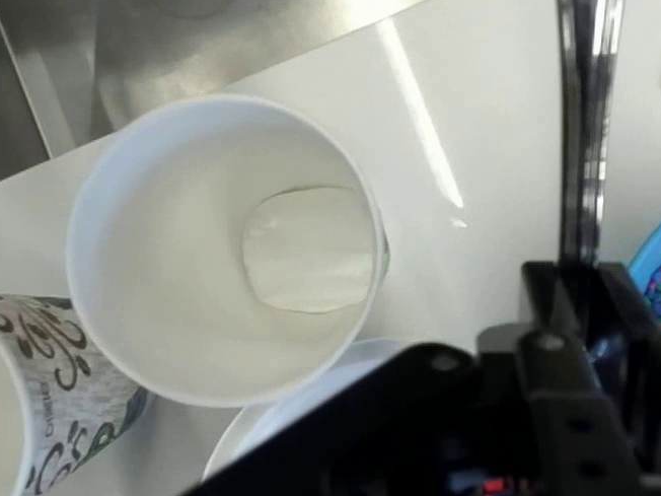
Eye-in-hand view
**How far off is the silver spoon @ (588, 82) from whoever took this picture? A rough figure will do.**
142mm

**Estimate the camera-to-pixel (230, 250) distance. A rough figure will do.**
310mm

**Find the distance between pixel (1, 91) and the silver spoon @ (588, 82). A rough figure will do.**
481mm

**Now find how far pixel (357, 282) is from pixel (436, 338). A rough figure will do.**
42mm

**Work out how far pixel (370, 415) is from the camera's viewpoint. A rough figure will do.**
106mm

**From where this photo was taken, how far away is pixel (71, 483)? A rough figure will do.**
344mm

